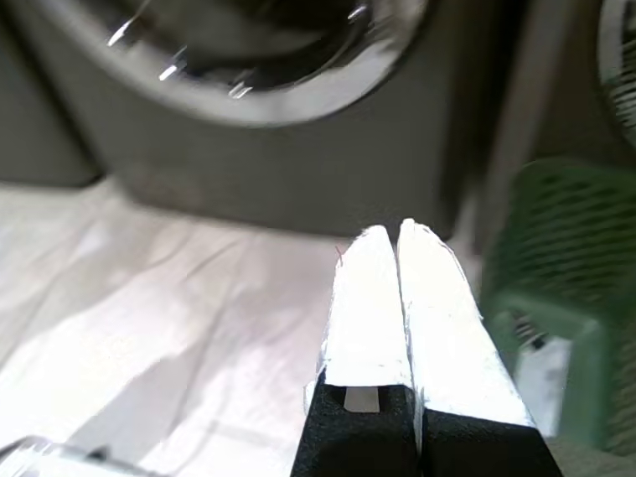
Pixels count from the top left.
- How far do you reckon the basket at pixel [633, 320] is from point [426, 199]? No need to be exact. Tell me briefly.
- Point [426, 199] lies at a distance from the basket at pixel [633, 320] of about 14 inches.
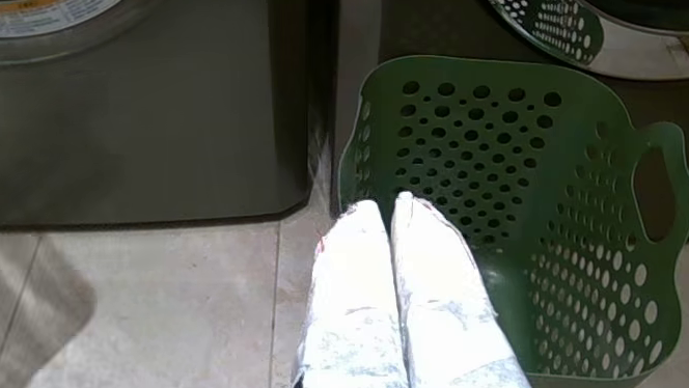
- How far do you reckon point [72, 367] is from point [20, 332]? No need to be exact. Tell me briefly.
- Point [20, 332] lies at a distance from point [72, 367] of about 4 inches.
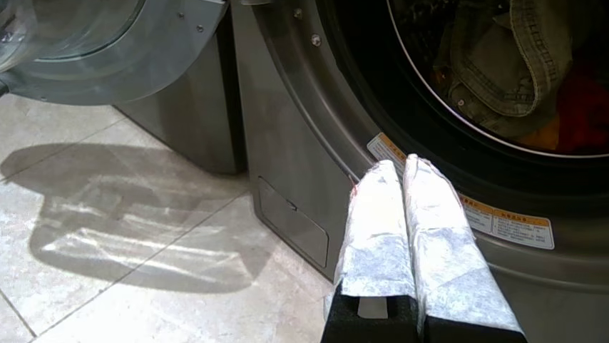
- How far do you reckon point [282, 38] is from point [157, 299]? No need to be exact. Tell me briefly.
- Point [157, 299] lies at a distance from point [282, 38] of about 19 inches.
